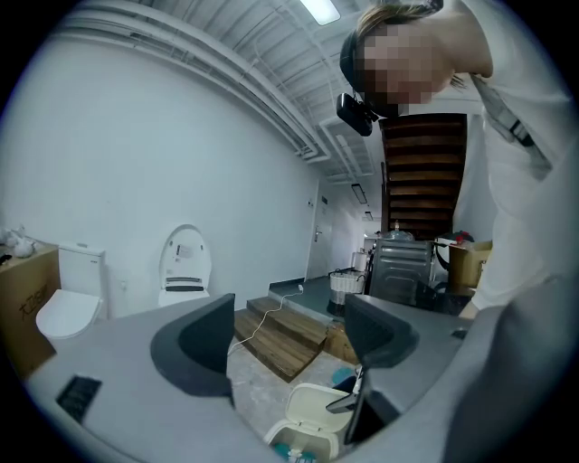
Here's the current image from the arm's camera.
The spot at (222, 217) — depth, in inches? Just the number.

49.5

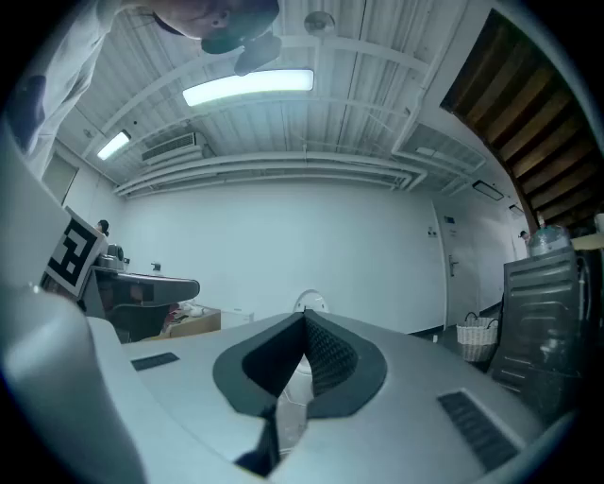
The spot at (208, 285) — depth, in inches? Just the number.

61.6

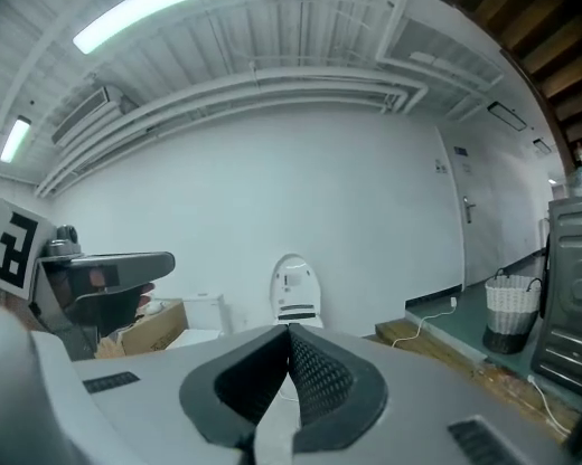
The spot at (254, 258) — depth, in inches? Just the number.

56.9

